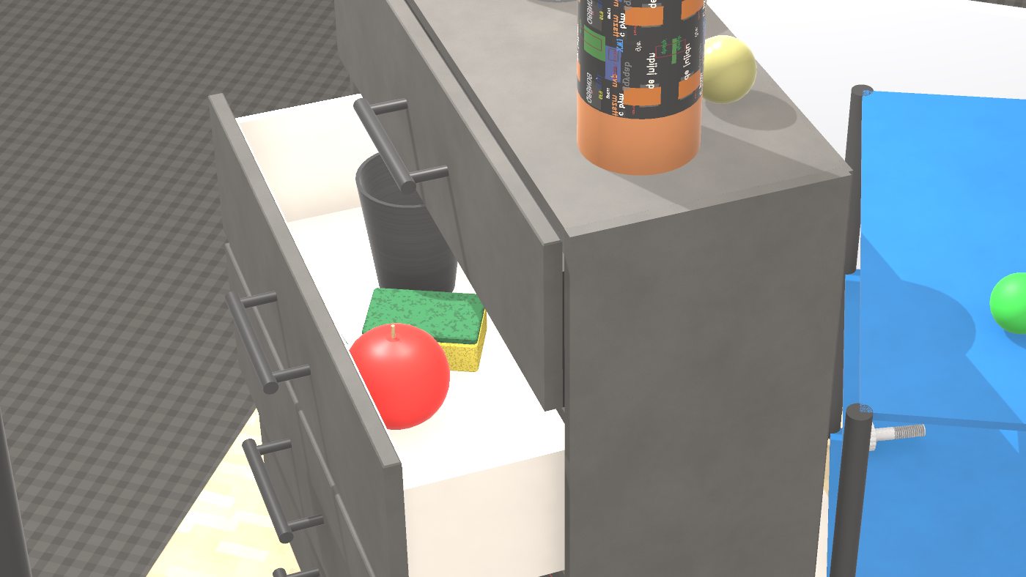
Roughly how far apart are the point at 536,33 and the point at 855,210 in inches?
19.06

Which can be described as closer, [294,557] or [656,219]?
[656,219]

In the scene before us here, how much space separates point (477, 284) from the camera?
1.44m

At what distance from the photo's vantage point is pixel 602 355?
132.3cm

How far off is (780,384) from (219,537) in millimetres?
678

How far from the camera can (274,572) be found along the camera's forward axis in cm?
174.5

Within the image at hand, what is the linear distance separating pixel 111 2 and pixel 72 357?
1031 mm

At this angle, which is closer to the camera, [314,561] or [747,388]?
[747,388]

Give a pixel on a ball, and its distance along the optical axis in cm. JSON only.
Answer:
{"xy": [727, 69], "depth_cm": 134.7}

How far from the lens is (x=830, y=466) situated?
76.71 inches

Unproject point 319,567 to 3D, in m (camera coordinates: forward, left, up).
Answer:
(1.742, 0.155, -0.222)

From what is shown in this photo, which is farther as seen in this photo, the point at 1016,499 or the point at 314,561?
the point at 314,561

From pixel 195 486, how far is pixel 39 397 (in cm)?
30.5

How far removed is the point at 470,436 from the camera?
1547 millimetres

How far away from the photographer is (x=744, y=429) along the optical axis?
4.600 ft

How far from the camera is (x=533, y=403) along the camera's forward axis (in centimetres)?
157.5

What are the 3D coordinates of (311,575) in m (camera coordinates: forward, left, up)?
(1.745, 0.161, -0.230)

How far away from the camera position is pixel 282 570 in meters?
1.75
